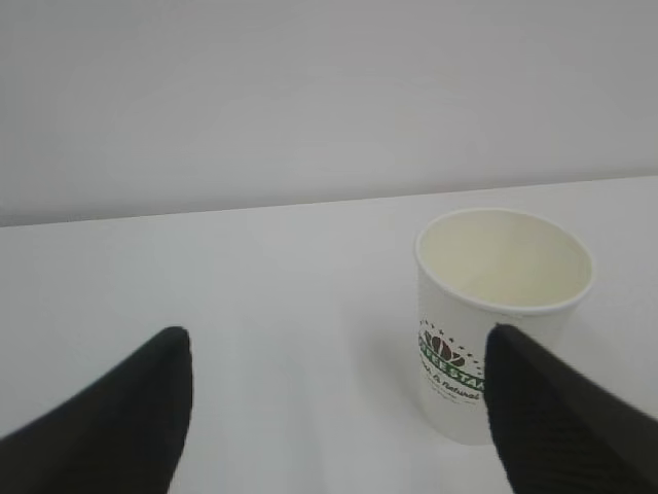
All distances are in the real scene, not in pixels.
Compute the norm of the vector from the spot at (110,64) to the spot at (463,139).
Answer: The distance is about 344 millimetres.
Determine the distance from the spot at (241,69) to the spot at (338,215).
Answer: I get 163 millimetres.
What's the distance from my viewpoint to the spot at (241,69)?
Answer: The spot at (241,69) sits about 449 millimetres away.
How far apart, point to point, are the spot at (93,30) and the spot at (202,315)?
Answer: Around 246 millimetres, point to point.
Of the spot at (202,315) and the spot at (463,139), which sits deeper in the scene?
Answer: It's the spot at (463,139).
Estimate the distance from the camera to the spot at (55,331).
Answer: Depth: 358 millimetres.
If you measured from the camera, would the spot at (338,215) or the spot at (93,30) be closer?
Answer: The spot at (93,30) is nearer.
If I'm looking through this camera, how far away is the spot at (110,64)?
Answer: Approximately 428 millimetres.
